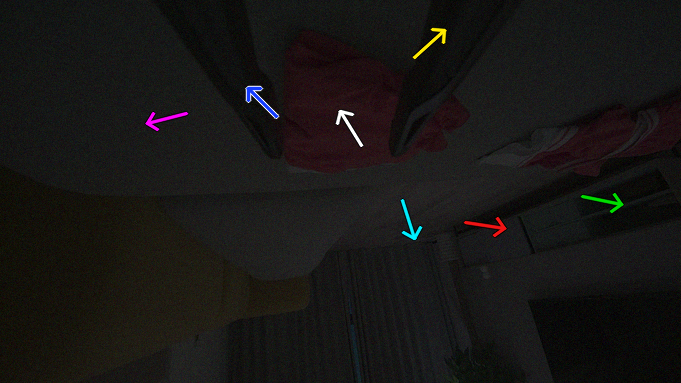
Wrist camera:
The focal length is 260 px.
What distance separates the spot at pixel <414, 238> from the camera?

roughly 354.3cm

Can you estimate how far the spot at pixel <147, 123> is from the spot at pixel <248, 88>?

roughly 25.9cm

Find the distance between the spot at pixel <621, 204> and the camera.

roughly 157.7cm

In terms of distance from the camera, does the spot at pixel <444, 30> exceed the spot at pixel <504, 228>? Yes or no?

no

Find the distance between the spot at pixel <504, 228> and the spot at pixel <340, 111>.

roughly 270.2cm

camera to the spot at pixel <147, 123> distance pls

roughly 26.7cm

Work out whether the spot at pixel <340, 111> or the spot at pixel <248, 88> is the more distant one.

the spot at pixel <340, 111>

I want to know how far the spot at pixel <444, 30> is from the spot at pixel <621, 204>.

roughly 232.5cm

